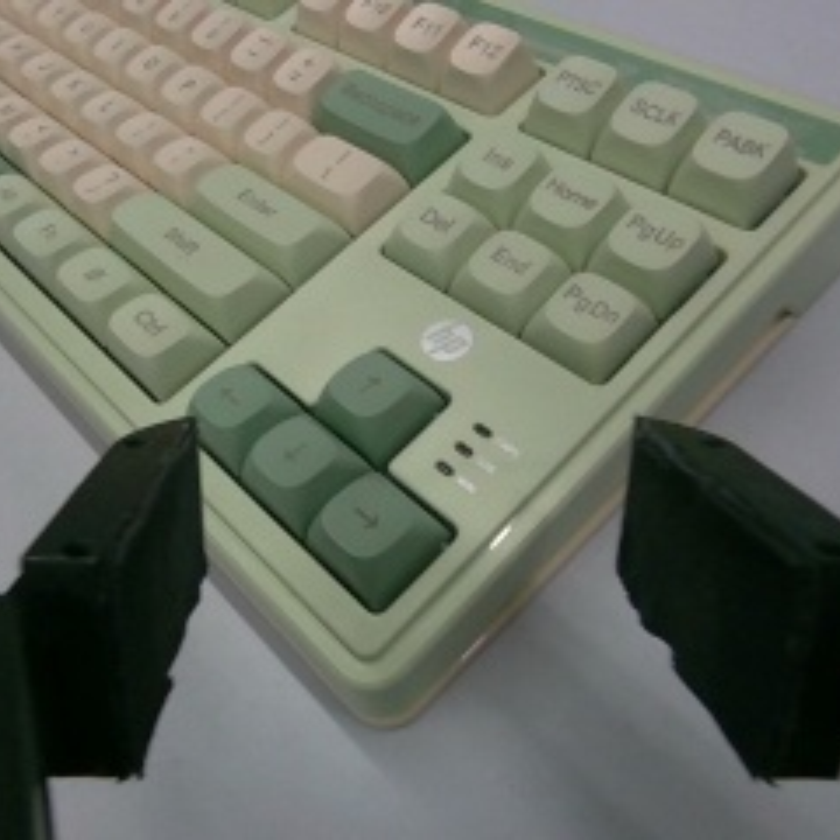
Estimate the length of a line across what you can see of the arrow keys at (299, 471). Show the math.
Actual size: about 1.6 cm
Edges: (267, 504), (331, 439)
Apparent size = sqrt((331 - 267)^2 + (504 - 439)^2) = 91 px
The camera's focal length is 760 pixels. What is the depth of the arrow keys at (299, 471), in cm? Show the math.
Depth = focal length * actual size / apparent size = 760 * 1.6 / 91 = 13.4 cm
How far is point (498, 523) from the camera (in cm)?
12.7
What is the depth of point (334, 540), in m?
0.124
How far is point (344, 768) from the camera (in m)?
0.131
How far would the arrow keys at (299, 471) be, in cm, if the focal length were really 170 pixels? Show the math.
Depth = focal length * actual size / apparent size = 170 * 1.6 / 91 = 3.0 cm
